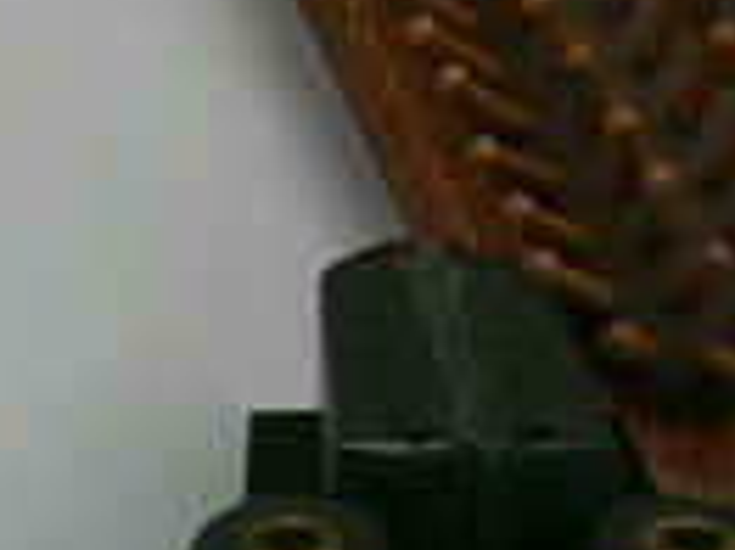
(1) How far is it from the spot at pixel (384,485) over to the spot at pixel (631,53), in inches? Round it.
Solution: 3 in
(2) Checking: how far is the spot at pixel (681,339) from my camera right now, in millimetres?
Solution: 104 mm
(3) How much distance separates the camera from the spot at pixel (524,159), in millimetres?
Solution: 114 mm
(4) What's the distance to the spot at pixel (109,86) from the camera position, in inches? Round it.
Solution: 6 in
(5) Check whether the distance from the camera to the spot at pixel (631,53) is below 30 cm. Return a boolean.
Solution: True
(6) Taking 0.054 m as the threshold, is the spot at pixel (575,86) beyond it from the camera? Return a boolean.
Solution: True
